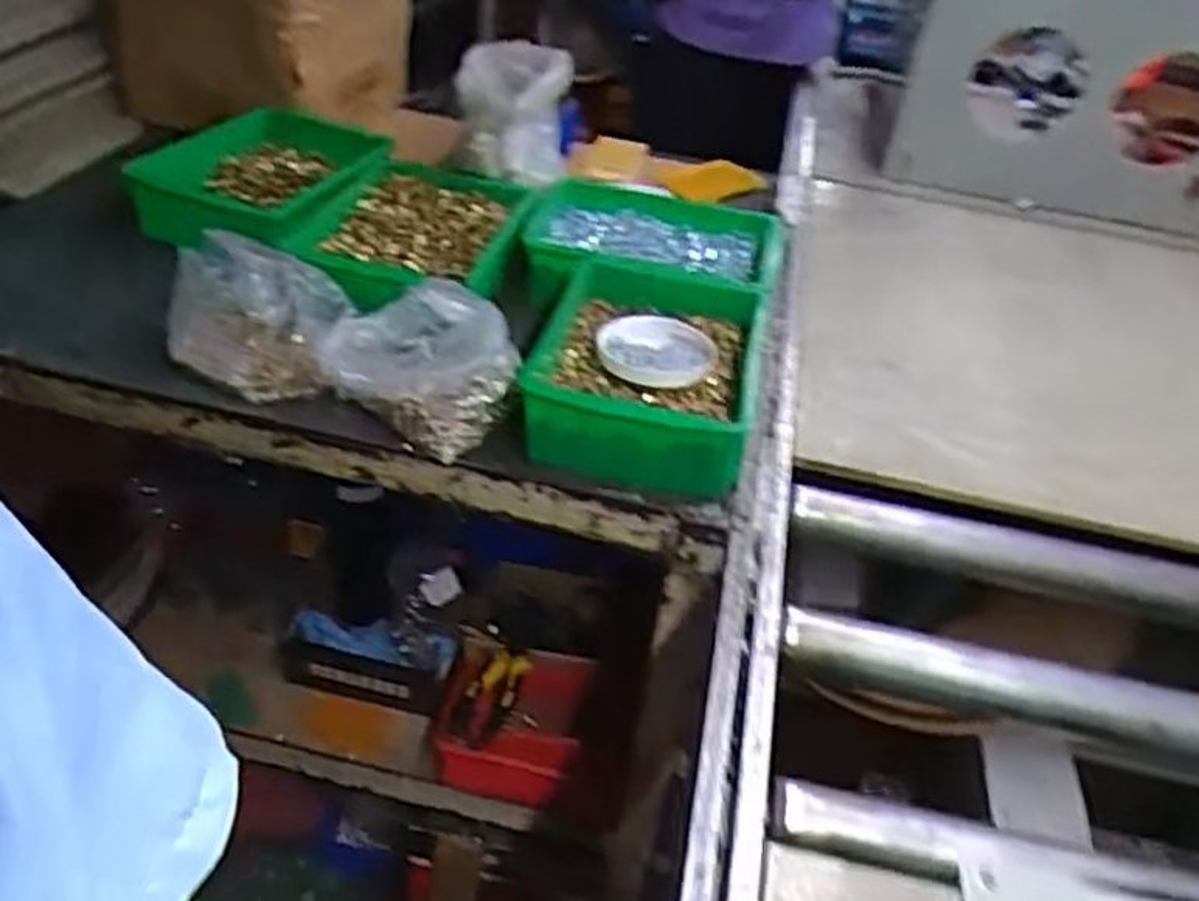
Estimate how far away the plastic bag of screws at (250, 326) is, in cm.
77.9
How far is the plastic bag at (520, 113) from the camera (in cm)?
103.3
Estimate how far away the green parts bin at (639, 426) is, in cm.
84.1
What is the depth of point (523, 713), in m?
0.947
